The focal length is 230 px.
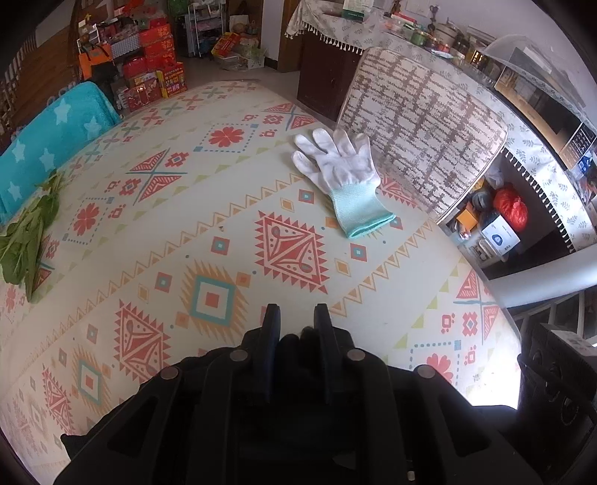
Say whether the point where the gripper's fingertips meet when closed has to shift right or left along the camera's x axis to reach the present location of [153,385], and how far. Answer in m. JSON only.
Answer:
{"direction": "left", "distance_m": 0.049}

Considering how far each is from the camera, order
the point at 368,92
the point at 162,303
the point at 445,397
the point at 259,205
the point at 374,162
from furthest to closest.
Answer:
the point at 368,92, the point at 374,162, the point at 259,205, the point at 162,303, the point at 445,397

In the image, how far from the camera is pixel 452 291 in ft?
0.760

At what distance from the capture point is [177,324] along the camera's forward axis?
0.187m

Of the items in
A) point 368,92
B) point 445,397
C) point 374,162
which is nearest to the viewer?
point 445,397

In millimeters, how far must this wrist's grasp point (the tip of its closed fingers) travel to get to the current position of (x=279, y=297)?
82

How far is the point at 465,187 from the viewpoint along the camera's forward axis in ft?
1.464

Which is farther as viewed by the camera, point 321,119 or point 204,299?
point 321,119

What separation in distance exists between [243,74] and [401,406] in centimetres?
283.7

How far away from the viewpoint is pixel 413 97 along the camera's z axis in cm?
40.0

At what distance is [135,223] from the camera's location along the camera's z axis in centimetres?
22.7

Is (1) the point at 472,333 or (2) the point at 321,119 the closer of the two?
(1) the point at 472,333

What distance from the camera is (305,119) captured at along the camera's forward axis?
0.344 m

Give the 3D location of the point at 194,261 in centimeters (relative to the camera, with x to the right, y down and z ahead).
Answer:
(-10.4, 1.1, 21.6)

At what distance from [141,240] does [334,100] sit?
1442mm

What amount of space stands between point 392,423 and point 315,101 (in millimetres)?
1686

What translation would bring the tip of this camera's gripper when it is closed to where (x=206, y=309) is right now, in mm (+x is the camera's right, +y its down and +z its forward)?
(-84, 20, 67)

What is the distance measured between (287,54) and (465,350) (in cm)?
288.0

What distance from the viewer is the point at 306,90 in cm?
132.8

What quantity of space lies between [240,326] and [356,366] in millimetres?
146

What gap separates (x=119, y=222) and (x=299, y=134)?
0.286m

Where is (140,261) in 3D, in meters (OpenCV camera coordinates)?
(-0.171, 0.011, 0.208)

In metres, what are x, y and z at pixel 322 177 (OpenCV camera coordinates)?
(0.031, -0.087, 0.263)

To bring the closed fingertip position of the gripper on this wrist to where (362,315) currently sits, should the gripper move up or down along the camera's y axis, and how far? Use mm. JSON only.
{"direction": "down", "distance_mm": 28}

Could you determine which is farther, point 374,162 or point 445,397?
point 374,162

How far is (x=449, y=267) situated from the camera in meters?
0.246

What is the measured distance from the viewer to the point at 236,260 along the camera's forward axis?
0.729 feet
